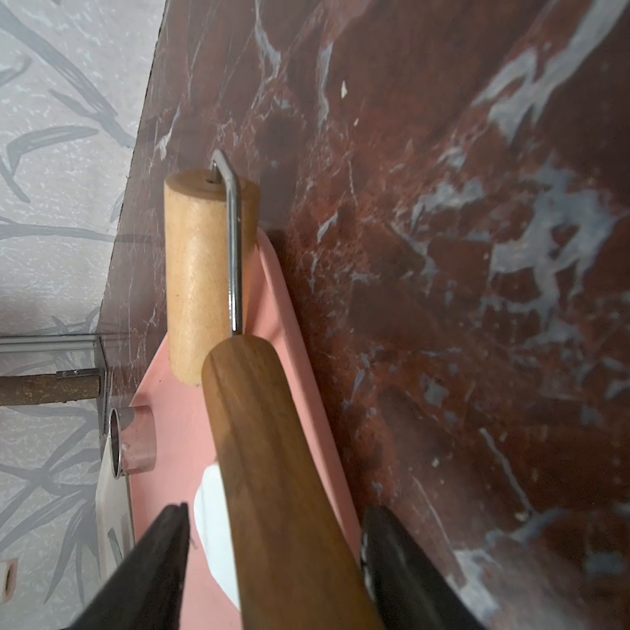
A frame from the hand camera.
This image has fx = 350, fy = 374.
Prompt: How does the arm need to move the fingertips, in the gripper frame, to reach the tan wooden roller at (195, 198) (inches)? Digits only. Positive means right and up and forward.
Response: -1.2, 2.6, 2.9

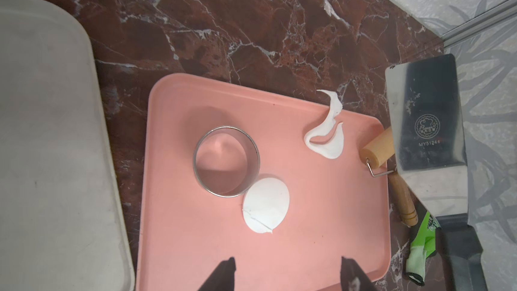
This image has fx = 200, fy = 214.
Prompt: How does the arm need to move the fingertips, in the gripper frame, to reach the metal scraper at (421, 83) (inches)? Digits only. Positive means right and up and forward.
Response: 4.8, 2.4, 5.1

